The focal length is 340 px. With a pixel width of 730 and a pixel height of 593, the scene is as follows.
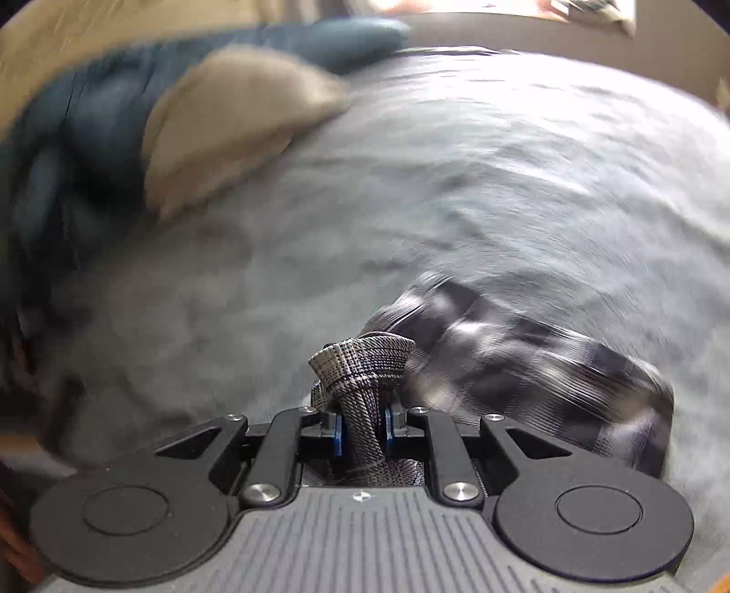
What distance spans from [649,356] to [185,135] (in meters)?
0.74

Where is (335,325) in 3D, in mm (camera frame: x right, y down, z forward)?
(-24, 9, 300)

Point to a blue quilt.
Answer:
(91, 114)

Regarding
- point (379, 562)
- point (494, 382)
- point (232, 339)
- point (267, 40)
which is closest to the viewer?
point (379, 562)

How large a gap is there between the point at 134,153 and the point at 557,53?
181.6cm

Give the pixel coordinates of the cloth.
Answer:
(525, 365)

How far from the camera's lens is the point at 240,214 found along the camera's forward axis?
0.47m

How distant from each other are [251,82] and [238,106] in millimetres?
60

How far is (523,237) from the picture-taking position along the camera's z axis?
1.072ft

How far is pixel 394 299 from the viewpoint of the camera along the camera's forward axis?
30.5cm

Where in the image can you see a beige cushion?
(229, 123)

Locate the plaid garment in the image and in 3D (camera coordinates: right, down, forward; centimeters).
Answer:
[365, 365], at (0.1, 1.8, 12.2)

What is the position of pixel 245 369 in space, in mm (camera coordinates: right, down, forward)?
(-107, 49, 294)

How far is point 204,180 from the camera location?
53.0 cm

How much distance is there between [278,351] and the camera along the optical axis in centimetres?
29.8

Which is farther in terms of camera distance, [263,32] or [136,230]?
[263,32]

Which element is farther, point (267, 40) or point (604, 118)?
point (267, 40)

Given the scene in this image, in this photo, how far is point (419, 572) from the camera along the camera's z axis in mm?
39

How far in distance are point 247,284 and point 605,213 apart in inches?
17.09

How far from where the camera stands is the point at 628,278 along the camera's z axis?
270 mm

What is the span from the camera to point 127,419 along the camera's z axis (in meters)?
0.28
